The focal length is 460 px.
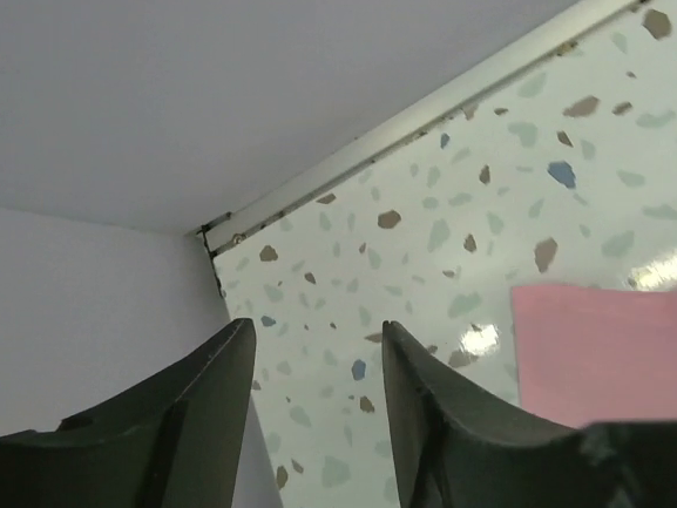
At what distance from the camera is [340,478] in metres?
0.35

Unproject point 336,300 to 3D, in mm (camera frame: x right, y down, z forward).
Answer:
(-2, 38, 367)

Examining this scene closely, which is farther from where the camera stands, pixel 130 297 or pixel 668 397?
pixel 130 297

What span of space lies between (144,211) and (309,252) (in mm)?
145

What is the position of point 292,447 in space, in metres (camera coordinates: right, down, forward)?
(-0.038, 0.159, 0.375)

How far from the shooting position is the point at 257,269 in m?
0.41

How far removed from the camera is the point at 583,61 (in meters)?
0.29

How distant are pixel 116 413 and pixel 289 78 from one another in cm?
25.2

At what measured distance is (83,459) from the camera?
4.8 cm

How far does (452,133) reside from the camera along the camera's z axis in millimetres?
332

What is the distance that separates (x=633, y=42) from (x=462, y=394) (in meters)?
0.30

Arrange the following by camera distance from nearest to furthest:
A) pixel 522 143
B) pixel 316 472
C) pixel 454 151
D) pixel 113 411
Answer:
1. pixel 113 411
2. pixel 522 143
3. pixel 454 151
4. pixel 316 472

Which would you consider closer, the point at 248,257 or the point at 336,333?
the point at 336,333

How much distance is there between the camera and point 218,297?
1.487 feet

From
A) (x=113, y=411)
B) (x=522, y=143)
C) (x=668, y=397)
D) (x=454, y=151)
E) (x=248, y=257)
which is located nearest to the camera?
(x=113, y=411)

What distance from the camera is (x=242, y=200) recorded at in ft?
1.40

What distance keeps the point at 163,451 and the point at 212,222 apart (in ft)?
1.32

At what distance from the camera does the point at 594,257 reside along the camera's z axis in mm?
280

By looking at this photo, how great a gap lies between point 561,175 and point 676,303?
0.10 m

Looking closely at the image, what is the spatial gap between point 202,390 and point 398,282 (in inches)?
10.33

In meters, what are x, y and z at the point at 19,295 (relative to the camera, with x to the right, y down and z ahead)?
(-0.216, 0.028, 0.308)

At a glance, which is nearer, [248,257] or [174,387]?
[174,387]

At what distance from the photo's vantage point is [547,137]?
0.982 ft
